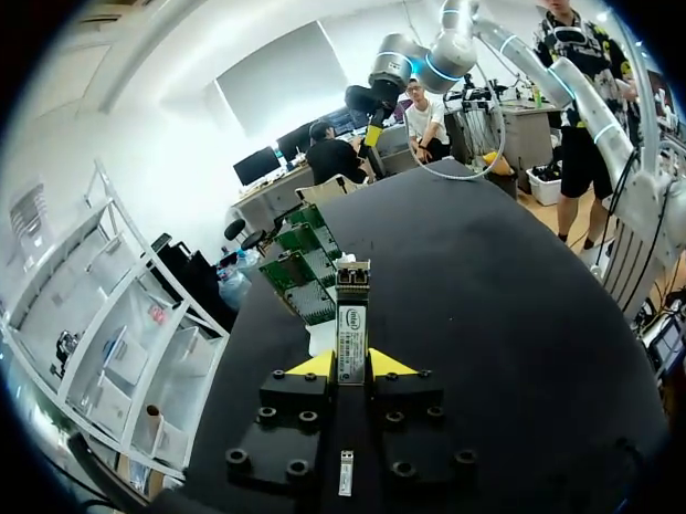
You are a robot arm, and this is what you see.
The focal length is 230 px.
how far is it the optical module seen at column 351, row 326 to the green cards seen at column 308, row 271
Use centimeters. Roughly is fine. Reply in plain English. The straight-line distance between the optical module seen at column 351, row 326 and the green cards seen at column 308, row 271 is 17 cm.
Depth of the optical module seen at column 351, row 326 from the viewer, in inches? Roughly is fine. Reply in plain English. Looking through the camera, the optical module seen at column 351, row 326 is about 4 in away.
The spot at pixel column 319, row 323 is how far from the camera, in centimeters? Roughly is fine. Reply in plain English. From the viewpoint of this photo, the spot at pixel column 319, row 323 is 32 cm away.
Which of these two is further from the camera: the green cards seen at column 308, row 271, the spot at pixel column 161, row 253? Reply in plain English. When the green cards seen at column 308, row 271 and the spot at pixel column 161, row 253 are compared by camera distance, the farther is the spot at pixel column 161, row 253.
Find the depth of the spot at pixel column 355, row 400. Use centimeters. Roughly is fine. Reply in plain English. The z-distance from the camera to the spot at pixel column 355, row 400 is 24 cm.
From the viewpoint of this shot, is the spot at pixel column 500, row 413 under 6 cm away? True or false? False.
